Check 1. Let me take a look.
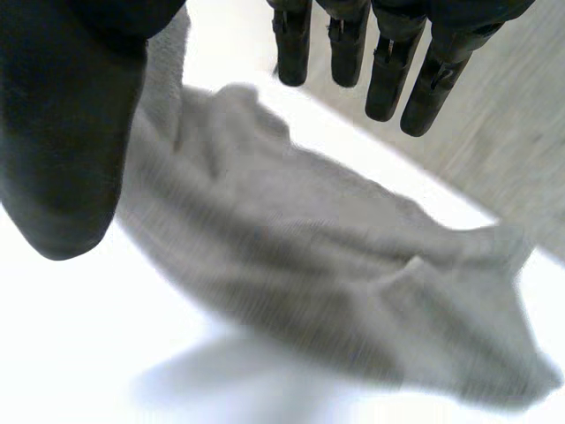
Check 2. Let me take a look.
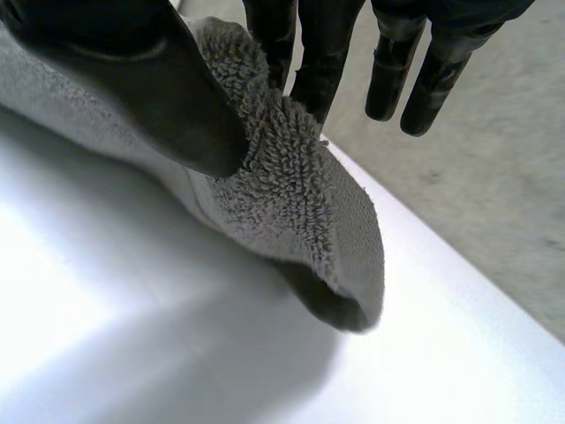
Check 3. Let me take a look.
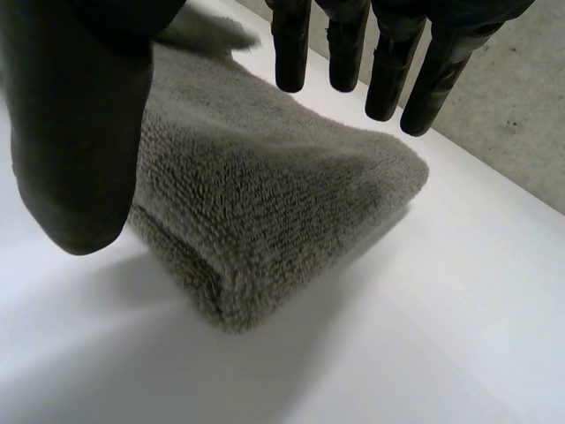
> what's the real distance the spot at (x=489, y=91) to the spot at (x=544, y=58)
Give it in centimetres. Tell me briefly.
About 8.2 cm, straight-line.
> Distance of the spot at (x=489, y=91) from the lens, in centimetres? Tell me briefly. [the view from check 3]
The depth is 59.0 cm.
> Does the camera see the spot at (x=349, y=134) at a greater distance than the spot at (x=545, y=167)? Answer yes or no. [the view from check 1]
yes
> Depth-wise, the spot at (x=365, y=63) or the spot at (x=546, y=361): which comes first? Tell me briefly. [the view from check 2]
That would be the spot at (x=546, y=361).
